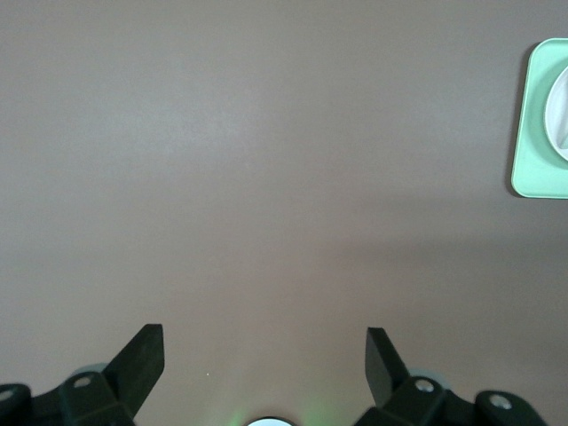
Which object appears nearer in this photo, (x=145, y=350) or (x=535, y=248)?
(x=145, y=350)

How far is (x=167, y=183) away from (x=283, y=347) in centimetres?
38.8

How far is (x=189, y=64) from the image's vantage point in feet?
1.971

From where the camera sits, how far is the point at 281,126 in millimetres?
613

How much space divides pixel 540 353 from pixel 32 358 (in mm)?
1016

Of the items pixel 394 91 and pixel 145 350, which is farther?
pixel 394 91

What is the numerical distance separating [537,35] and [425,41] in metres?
0.186

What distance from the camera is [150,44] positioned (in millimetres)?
597

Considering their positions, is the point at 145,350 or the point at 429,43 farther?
the point at 429,43

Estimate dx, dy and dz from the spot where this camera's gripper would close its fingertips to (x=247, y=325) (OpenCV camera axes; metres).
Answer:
(-0.067, 0.151, 0.510)

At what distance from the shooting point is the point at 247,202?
2.088ft

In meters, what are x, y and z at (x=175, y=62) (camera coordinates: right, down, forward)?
(-0.196, -0.271, 0.601)

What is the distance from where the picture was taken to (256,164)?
62.5 cm

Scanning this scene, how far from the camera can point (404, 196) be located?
2.057 ft

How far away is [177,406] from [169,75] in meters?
0.651

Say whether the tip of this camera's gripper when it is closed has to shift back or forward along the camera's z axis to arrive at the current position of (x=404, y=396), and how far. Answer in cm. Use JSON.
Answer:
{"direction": "back", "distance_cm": 6.1}

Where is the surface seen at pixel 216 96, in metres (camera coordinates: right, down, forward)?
(-0.124, -0.214, 0.608)

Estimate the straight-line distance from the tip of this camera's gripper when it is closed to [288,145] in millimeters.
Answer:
492

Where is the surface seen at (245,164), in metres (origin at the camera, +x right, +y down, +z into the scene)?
(-0.075, -0.095, 0.626)

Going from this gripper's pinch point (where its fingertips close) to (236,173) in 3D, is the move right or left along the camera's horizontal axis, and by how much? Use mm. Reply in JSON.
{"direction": "left", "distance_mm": 81}

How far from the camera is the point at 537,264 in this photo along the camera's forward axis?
0.639 m

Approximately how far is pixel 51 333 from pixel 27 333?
4.9 cm

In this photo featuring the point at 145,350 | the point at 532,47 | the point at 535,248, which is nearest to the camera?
the point at 145,350

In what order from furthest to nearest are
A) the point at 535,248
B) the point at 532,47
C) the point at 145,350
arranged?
the point at 535,248 → the point at 532,47 → the point at 145,350

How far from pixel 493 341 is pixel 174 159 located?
700 millimetres

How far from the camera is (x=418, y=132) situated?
0.609 metres

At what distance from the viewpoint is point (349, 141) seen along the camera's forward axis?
0.614 meters
